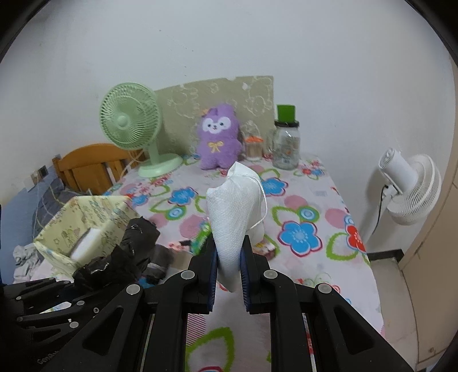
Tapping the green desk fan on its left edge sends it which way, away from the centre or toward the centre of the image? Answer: toward the centre
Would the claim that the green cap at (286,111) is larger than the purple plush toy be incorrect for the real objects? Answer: yes
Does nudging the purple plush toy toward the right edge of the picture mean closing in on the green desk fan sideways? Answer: no
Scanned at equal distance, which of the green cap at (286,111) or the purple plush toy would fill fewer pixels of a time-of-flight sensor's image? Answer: the green cap
